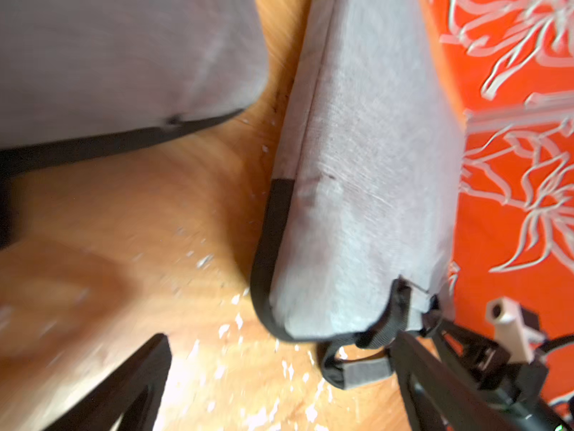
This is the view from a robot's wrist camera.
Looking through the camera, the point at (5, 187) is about 8 centimetres away.
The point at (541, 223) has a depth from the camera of 55 centimetres.
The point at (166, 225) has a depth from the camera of 12 centimetres.
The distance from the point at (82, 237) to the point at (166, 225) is 3 centimetres.
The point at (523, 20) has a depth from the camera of 41 centimetres.
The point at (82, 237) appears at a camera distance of 9 centimetres.
